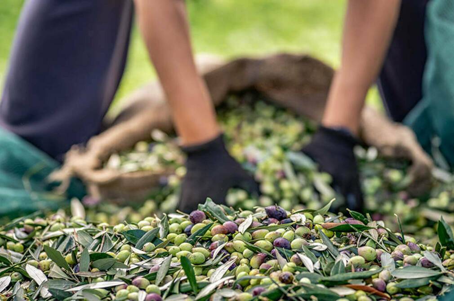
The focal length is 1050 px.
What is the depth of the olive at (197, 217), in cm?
132.1
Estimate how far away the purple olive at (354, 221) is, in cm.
130.4
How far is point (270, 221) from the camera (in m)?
1.309
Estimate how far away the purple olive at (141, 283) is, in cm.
120.6
